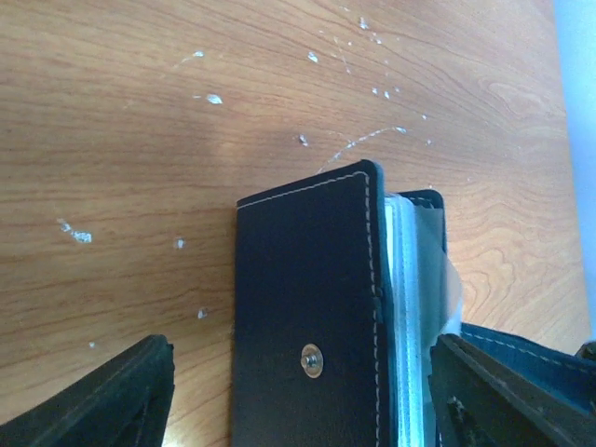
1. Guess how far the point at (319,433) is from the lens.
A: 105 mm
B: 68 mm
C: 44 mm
A
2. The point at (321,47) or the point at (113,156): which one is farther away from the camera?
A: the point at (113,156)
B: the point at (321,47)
B
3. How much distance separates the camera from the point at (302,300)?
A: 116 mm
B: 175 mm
A
